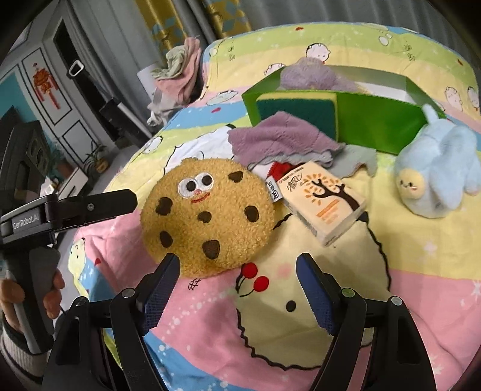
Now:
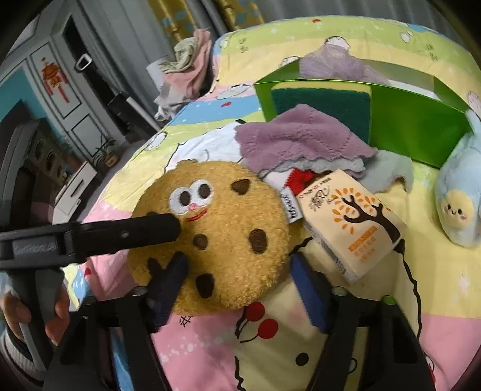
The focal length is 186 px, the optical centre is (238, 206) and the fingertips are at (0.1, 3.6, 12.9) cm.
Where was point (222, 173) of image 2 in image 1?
[220, 167]
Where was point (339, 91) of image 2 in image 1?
[308, 100]
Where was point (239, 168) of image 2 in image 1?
[234, 163]
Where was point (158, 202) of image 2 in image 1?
[169, 189]
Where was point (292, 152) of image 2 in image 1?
[273, 149]
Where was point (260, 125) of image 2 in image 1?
[247, 129]
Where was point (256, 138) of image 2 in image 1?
[245, 139]
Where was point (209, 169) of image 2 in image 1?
[210, 164]
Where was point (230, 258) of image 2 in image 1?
[231, 226]
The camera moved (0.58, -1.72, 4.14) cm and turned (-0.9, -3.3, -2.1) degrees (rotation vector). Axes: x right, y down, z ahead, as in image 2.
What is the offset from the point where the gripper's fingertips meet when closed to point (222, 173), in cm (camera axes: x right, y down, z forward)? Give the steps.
Match in image 1: (220, 167)
Lens distortion: small
Corrected for the turn = (220, 167) rotated by (0.9, 3.3, 2.1) degrees = (232, 164)
Disparity in x = 232 − 222 = 10 px
Pixels from centre = 232 − 238 = -6 px
Depth = (focal length × move right − pixels from centre × move ahead) ÷ disparity = (186 × 0.58 − (-6) × 4.14) ÷ 10 = (107.88 − (-24.84)) ÷ 10 = 132.72 ÷ 10 = 13.3 cm
Right of the camera = (x − centre x) × depth ÷ focal length = (222 − 238) × 13.3 ÷ 186 = -1.1 cm
Down from the camera = (y − centre y) × depth ÷ focal length = (173 − 206) × 13.3 ÷ 186 = -2.4 cm
From the fingertips = (right, down, depth) − fingertips = (-1.1, -2.4, 13.3) − (0.1, 3.6, 12.9) = (-1.2, -6.0, 0.4) cm
Would the fingertips close on that exact spot? no
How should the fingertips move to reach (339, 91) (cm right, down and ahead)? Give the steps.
Match in image 1: (308, 100)
Lens distortion: too large to triangulate
Depth ≈ 11.1 cm
Right of the camera ≈ 8.0 cm
Down from the camera ≈ -9.1 cm
From the fingertips = (right, down, depth) − fingertips = (8.0, -9.1, 11.1) − (0.1, 3.6, 12.9) = (7.9, -12.7, -1.8) cm
Would the fingertips close on that exact spot? no
